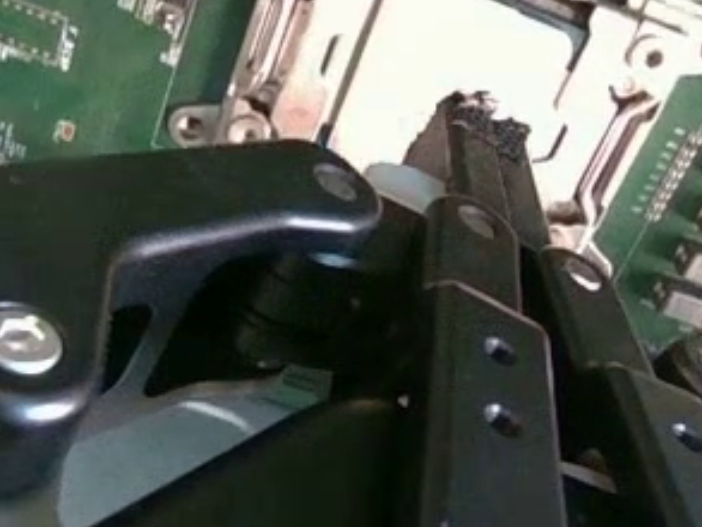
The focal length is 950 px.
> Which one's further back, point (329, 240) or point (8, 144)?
Point (8, 144).
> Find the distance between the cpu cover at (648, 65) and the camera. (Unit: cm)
18.3 cm.
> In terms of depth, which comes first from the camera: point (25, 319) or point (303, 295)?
Point (25, 319).
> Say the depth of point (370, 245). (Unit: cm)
11.4 cm.
